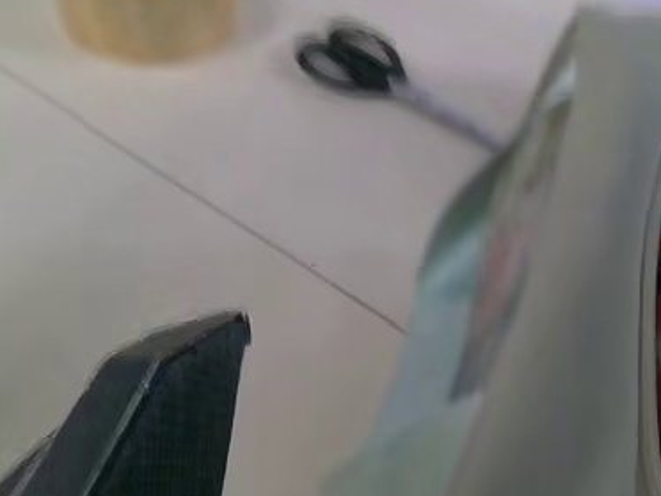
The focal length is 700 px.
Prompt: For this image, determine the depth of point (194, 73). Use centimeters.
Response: about 43.0cm

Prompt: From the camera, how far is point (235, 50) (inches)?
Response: about 17.8in

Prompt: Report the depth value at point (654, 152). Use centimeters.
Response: about 13.4cm

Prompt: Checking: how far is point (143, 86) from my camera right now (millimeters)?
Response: about 418mm

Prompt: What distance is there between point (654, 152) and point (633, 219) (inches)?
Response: about 0.9in

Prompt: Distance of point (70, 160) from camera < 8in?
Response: no

